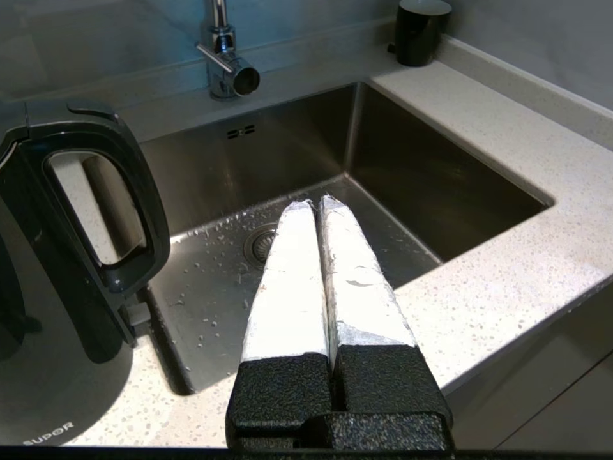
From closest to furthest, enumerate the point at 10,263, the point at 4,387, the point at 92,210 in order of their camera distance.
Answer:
the point at 10,263, the point at 4,387, the point at 92,210

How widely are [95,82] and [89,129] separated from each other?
17.74 inches

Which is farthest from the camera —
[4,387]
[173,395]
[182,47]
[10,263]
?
[182,47]

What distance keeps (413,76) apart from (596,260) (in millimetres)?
442

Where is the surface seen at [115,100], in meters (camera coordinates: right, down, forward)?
(-0.295, -0.200, 0.621)

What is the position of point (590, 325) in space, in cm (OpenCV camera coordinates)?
(37.3, 12.6, 56.8)

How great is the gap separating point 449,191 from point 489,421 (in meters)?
0.483

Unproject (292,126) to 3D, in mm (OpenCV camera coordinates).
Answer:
(-27, -184, 741)

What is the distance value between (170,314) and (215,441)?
36.9 cm

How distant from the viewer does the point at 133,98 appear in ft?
2.082

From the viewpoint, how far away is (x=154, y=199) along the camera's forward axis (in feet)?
0.898

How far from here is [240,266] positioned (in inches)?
28.30

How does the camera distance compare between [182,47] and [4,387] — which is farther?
[182,47]

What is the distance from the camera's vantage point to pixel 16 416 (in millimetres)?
260

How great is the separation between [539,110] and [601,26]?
131 millimetres

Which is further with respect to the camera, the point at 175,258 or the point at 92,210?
the point at 175,258

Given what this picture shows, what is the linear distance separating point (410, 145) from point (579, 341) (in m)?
0.382

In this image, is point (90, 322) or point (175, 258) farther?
point (175, 258)

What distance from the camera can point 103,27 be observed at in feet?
1.834

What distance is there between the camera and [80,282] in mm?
267

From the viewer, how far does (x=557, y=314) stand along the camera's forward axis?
1.423ft

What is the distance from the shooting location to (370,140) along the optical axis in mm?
806

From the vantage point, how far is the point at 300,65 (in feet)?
2.517
